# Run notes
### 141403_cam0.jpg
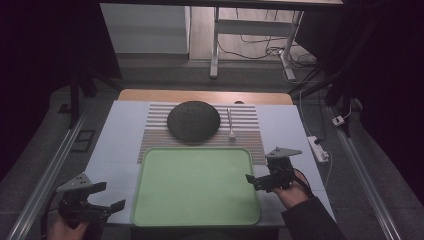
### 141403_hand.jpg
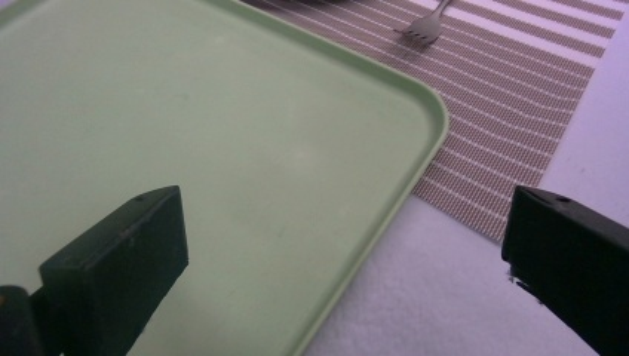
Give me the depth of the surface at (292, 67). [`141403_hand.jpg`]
23.4 cm or so.

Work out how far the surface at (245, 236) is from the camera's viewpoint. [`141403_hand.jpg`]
It's 17.8 cm away.

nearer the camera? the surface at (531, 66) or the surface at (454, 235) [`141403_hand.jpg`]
It looks like the surface at (454, 235) is nearer.

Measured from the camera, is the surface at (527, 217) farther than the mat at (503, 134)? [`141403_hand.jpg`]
nope

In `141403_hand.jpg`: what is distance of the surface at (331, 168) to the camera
Roughly 19.3 cm.

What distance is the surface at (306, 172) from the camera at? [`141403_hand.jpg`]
Around 19.3 cm.

